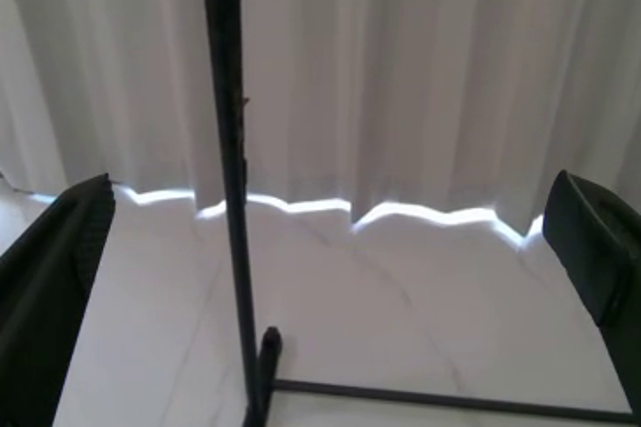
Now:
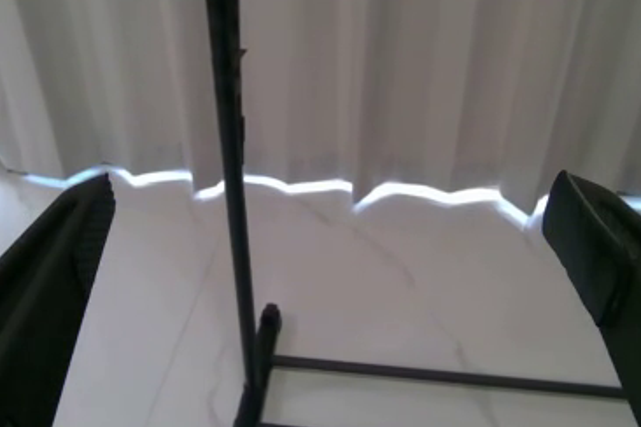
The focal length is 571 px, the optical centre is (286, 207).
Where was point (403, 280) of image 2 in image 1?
[401, 302]
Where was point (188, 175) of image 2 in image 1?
[191, 193]
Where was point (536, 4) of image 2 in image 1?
[531, 33]
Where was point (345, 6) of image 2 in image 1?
[344, 33]
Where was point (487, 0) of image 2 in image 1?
[483, 29]
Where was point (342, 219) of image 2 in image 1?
[340, 240]
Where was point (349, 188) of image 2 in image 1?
[347, 207]
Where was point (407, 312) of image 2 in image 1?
[404, 334]
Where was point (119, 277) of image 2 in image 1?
[124, 298]
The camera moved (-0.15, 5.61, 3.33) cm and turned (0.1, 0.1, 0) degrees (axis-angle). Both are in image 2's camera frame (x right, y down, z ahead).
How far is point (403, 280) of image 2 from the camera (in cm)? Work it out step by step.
Same point in image 1: (401, 302)
Lens distortion: small
With the camera's turn undone = (401, 302) rotated by (-0.1, -0.1, 0) degrees = (400, 303)
Disparity in y = 303 - 280 = 23 px
Pixels from centre = 303 - 207 = 96 px
Depth = (focal length * move down - pixels from centre * move ahead) / disparity = (571 * 5.61 - 96 * 3.33) / 23 = (3203.31 - 319.68) / 23 = 2883.63 / 23 = 125.4 cm
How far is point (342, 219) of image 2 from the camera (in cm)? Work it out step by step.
Same point in image 1: (340, 240)
Lens distortion: small
With the camera's turn undone = (340, 240) rotated by (-0.1, -0.1, 0) degrees = (339, 241)
Disparity in y = 241 - 219 = 22 px
Pixels from centre = 241 - 207 = 34 px
Depth = (focal length * move down - pixels from centre * move ahead) / disparity = (571 * 5.61 - 34 * 3.33) / 22 = (3203.31 - 113.22) / 22 = 3090.09 / 22 = 140.5 cm
